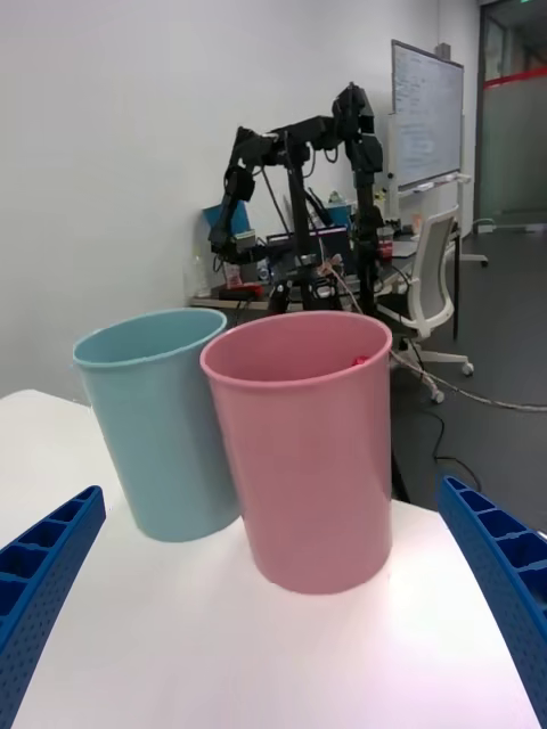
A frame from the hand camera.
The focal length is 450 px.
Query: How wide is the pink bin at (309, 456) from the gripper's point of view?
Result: roughly 13.9 cm
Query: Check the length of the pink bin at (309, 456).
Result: roughly 26.9 cm
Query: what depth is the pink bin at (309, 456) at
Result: roughly 33.8 cm
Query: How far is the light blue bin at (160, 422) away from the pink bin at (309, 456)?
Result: roughly 16.2 cm
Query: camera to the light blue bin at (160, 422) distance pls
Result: roughly 42.7 cm
